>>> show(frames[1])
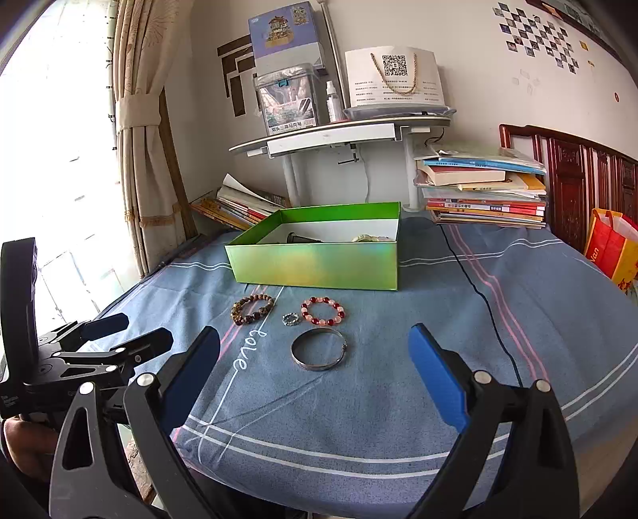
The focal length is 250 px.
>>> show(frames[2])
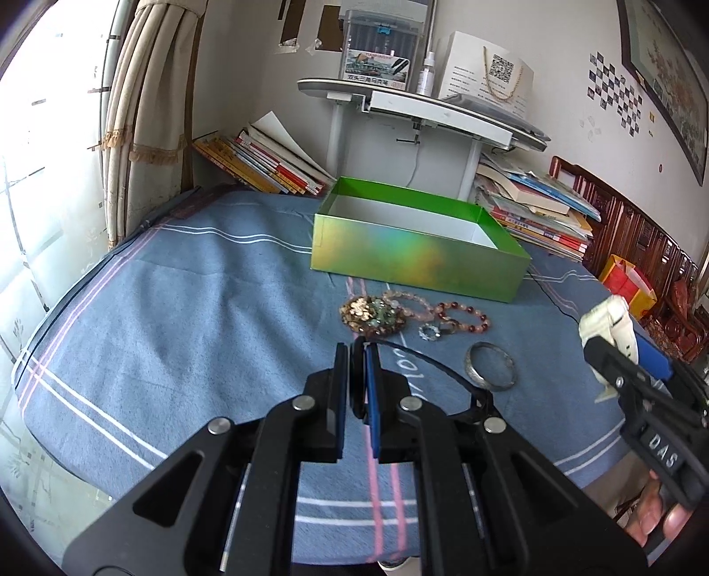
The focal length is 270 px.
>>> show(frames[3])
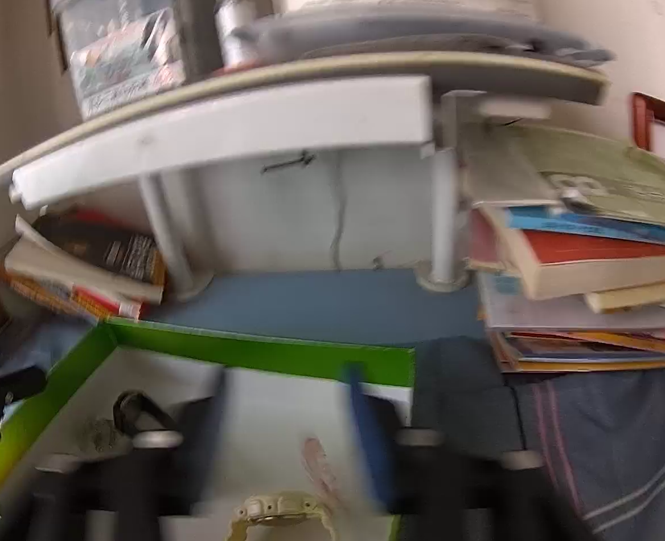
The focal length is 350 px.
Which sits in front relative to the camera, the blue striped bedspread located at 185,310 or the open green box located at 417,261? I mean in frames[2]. The blue striped bedspread
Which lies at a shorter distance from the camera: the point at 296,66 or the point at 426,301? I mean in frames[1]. The point at 426,301
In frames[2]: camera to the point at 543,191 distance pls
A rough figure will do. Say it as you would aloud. Forty-five centimetres
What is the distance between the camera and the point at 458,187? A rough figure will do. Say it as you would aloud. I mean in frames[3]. Thirty-five centimetres
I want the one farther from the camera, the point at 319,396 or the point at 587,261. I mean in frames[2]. The point at 587,261
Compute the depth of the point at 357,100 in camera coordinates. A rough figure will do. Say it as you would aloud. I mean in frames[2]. Thirty-six centimetres
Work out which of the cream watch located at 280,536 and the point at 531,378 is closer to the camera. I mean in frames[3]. The cream watch located at 280,536
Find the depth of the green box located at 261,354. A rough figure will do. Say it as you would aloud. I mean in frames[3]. Twenty-four centimetres
